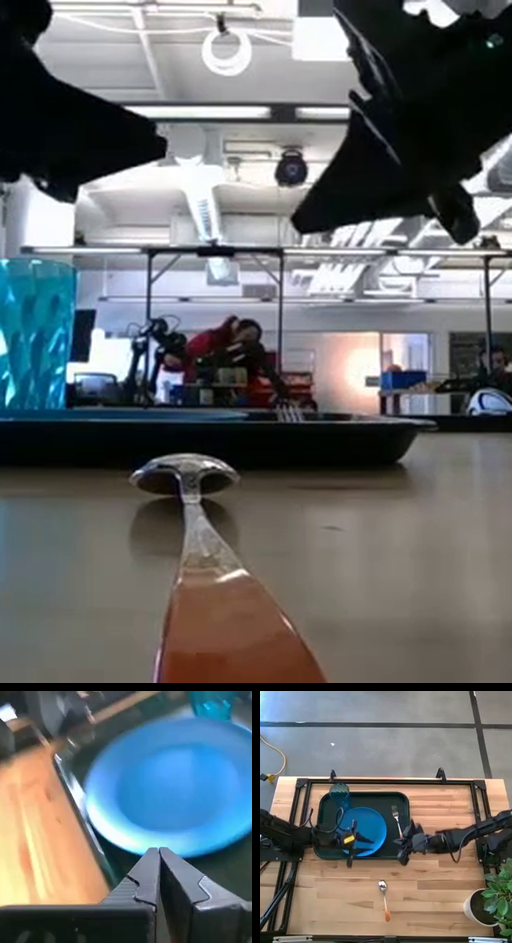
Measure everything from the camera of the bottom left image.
Which is closest to the camera between the surface at [143, 734] and the surface at [31, 869]?
(A) the surface at [31, 869]
(B) the surface at [143, 734]
Answer: A
the depth at the plate at [183, 789]?
(A) 62.3 centimetres
(B) 128.3 centimetres
(C) 30.3 centimetres
Answer: C
The surface at [139, 703]: less than 92 centimetres from camera?
(A) No
(B) Yes
Answer: B
What's the depth to the surface at [224, 737]?
(A) 32.0 centimetres
(B) 16.7 centimetres
Answer: A
depth of the surface at [234, 768]
(A) 15.9 centimetres
(B) 29.7 centimetres
Answer: B
Range to the surface at [214, 902]?
(A) 5.8 centimetres
(B) 2.9 centimetres
Answer: A
14 centimetres: is the surface at [243, 811] farther than that from the camera?
(A) No
(B) Yes
Answer: B
How far is it from the plate at [183, 789] over to the surface at [234, 768]?
(A) 13.2 centimetres
(B) 7.4 centimetres
Answer: B
